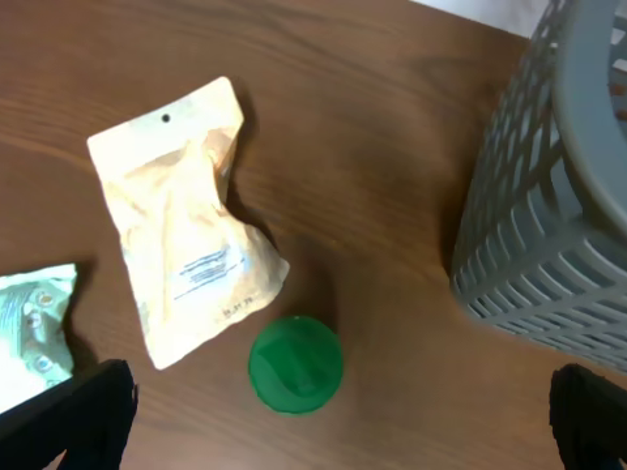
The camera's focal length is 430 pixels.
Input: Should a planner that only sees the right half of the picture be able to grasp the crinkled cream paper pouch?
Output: no
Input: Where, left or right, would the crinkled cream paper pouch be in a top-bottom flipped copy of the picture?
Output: left
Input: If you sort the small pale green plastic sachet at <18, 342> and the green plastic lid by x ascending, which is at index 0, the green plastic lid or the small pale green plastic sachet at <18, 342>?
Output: the small pale green plastic sachet
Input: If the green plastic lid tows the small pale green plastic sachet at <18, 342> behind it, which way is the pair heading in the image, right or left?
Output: right
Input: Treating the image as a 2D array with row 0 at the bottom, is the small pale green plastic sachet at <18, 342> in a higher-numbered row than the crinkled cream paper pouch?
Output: no
